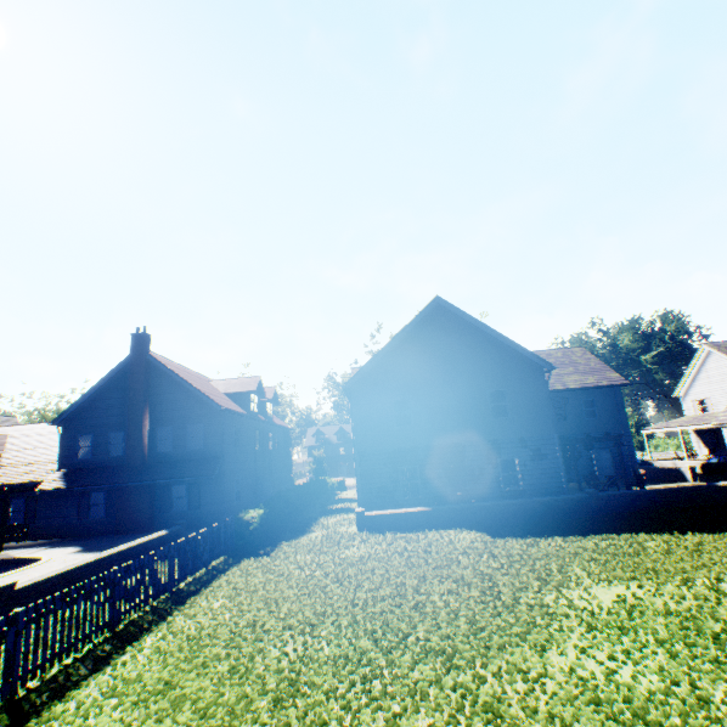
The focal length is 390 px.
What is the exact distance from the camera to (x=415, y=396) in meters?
20.5

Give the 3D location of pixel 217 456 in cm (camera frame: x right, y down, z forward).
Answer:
(-894, 577, 2345)

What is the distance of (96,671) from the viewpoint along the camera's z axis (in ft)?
21.6

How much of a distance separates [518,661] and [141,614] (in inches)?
334

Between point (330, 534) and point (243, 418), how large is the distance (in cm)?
1379

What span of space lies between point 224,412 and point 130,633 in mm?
17074

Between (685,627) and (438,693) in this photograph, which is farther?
(685,627)

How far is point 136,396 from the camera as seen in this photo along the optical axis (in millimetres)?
23857

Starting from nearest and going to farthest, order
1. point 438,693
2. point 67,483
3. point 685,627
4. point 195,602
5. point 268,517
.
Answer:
point 438,693 → point 685,627 → point 195,602 → point 268,517 → point 67,483

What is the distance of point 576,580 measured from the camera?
9.11m

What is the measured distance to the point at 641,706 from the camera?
184 inches

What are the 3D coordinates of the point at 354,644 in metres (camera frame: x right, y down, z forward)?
(-0.16, 5.01, 6.77)

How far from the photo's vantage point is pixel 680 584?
842 cm

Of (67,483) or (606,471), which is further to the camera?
(606,471)

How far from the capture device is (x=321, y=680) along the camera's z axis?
579 centimetres

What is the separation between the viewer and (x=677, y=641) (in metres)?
6.07

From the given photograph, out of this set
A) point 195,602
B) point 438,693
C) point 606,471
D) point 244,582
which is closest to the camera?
point 438,693

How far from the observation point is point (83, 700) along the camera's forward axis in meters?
5.71

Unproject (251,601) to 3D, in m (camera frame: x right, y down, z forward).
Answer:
(-2.74, 5.84, 9.31)

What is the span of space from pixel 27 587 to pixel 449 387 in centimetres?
1761

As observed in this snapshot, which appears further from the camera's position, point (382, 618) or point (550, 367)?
point (550, 367)

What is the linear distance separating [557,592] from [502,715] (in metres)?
4.64

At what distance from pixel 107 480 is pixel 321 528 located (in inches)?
528
